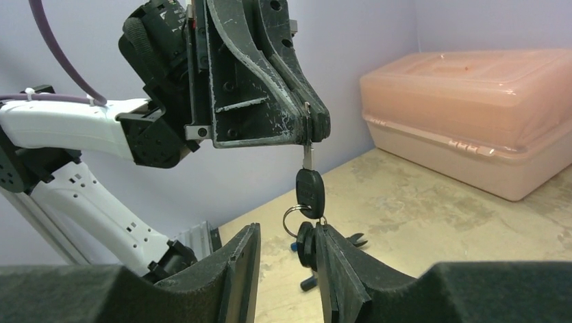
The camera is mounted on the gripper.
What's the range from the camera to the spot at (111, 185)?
Around 713mm.

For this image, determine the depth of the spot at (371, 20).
Around 760mm.

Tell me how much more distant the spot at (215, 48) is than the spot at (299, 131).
Around 56mm.

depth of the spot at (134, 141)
Around 312mm.

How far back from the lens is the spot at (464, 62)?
Around 595mm.

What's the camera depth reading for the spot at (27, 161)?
Around 380mm.

